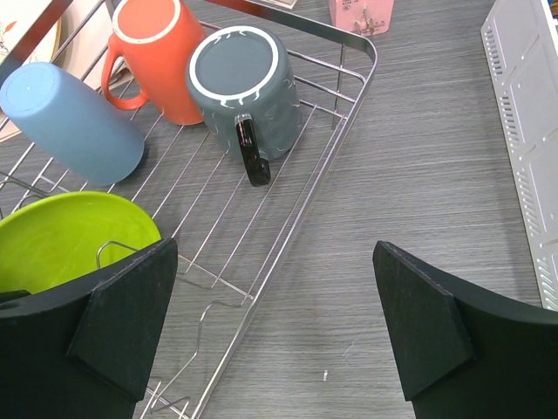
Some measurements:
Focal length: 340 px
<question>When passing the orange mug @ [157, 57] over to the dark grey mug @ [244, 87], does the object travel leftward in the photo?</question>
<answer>no</answer>
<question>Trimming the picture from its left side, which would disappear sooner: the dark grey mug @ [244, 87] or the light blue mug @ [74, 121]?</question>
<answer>the light blue mug</answer>
